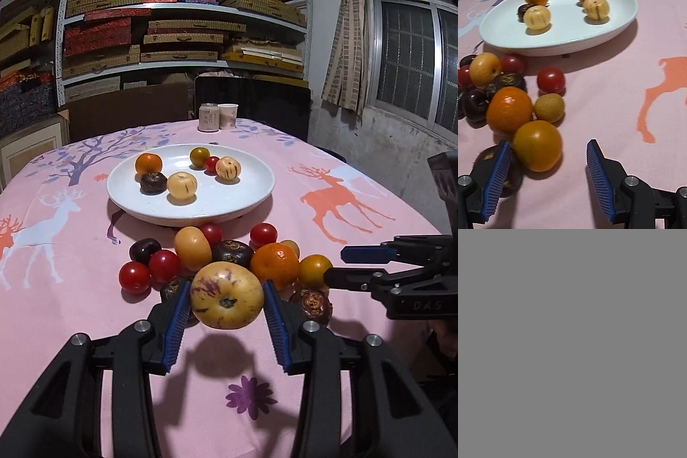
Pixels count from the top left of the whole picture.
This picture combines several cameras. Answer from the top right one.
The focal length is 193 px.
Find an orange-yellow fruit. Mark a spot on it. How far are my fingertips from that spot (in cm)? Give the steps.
Where the fingertips would meet: pixel (551, 148), depth ≈ 12.9 cm
Orange-yellow fruit: pixel (537, 145), depth ≈ 13.1 cm
Ahead = object depth − fingertip depth = 13.1 − 12.9 = 0.2 cm
Right of the fingertips ≈ -1.0 cm
Down from the fingertips ≈ -0.2 cm
Straight-line distance = √(ahead² + right² + down²) = √(0.2² + (-1.0)² + (-0.2)²) = 1.0 cm
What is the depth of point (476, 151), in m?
0.171
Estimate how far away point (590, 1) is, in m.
0.260
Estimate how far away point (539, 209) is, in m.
0.121
